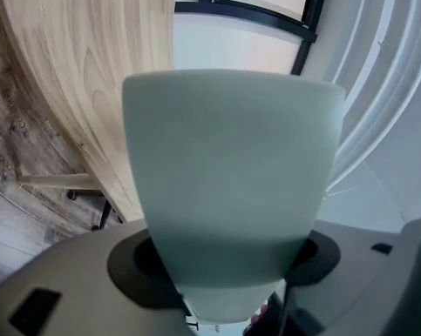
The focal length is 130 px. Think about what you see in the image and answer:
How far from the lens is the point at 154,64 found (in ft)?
1.095

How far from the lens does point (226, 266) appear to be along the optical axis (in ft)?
0.229

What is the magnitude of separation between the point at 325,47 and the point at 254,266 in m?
1.249

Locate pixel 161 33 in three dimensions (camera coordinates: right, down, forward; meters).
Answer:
(-0.189, -0.465, 0.313)

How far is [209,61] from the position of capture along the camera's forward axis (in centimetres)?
80.0

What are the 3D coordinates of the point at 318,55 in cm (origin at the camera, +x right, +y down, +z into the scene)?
(79.4, -82.0, 56.5)

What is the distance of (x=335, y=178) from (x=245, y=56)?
4.013 ft

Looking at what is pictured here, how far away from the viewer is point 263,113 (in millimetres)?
37

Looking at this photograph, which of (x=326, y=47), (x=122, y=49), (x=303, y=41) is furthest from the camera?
(x=303, y=41)

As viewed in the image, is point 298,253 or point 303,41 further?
point 303,41

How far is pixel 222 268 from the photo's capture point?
0.232 ft

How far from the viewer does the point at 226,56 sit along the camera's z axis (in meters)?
0.775

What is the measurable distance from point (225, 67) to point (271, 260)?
1.141m

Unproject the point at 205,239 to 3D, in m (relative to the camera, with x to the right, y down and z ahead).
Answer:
(-0.003, 0.035, 0.061)

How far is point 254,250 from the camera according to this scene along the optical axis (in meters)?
0.062

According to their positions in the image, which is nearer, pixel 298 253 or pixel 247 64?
pixel 298 253

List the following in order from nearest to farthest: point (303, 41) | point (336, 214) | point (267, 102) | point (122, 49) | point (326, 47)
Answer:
point (267, 102), point (122, 49), point (326, 47), point (303, 41), point (336, 214)

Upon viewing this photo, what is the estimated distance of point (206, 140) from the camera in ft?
0.138

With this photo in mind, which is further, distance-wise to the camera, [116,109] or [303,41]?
[303,41]

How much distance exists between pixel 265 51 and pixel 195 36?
54.5cm

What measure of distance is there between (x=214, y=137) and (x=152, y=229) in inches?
2.17

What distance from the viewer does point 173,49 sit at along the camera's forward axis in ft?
2.363

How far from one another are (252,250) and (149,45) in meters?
0.475
